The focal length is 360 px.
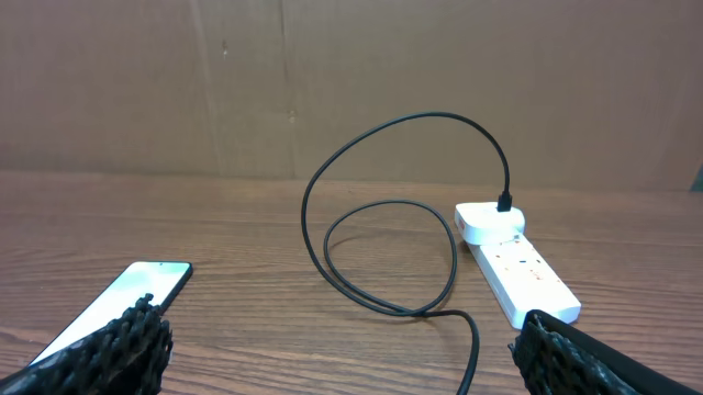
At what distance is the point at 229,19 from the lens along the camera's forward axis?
0.55m

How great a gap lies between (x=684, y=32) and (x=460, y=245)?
0.42 m

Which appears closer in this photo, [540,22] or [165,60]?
[540,22]

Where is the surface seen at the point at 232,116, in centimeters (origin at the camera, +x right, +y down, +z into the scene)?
(-20.1, -13.7, 61.7)

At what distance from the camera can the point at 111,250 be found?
45.0 centimetres

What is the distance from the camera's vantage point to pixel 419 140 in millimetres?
592

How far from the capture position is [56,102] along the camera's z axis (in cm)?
65.2

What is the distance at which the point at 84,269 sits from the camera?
1.364 ft

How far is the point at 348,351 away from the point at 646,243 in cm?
40.4

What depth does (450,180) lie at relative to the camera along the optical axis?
614 millimetres

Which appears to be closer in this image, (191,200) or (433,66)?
(433,66)

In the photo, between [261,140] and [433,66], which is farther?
[261,140]

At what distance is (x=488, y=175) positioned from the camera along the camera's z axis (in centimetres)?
60.1

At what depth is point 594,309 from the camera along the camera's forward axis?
0.34 m

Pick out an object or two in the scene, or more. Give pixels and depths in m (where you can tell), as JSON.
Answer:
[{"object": "phone", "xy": [122, 302]}, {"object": "strip", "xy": [516, 263], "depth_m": 0.368}]

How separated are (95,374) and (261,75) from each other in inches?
22.42

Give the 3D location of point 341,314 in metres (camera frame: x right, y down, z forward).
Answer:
(-0.007, 0.115, 0.345)

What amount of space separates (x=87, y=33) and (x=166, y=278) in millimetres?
477
